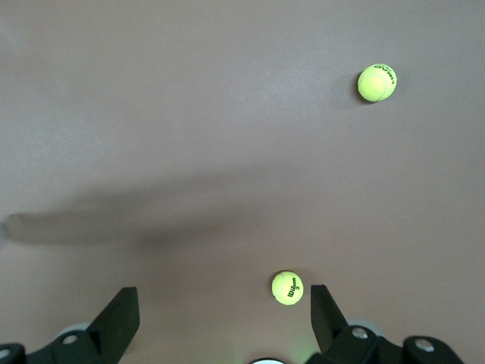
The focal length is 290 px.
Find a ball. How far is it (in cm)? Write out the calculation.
Position in the image: (287, 288)
Endpoints: (287, 271), (287, 305)
Span in the image = 305 - 271 = 34 px
Actual span ≈ 7.0 cm
Distance = focal length × actual span / span in the image = 290 × 7.0 / 34 = 59.7 cm
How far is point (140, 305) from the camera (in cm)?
70.4
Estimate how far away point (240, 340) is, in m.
0.711
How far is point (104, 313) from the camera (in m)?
0.137
